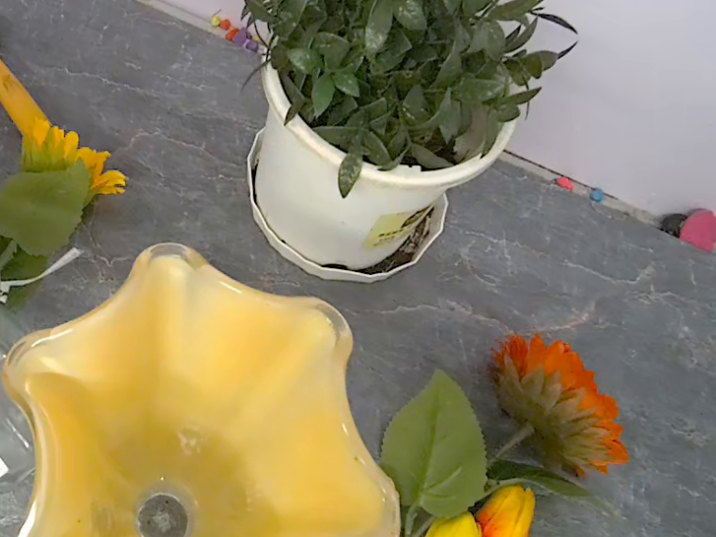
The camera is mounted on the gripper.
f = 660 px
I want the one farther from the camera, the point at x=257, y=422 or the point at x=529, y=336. point at x=529, y=336
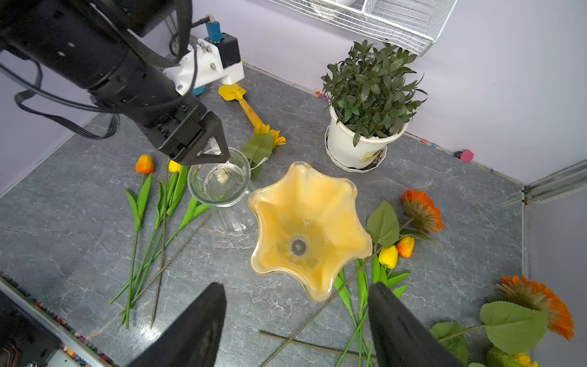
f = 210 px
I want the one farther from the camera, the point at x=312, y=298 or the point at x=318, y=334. point at x=318, y=334
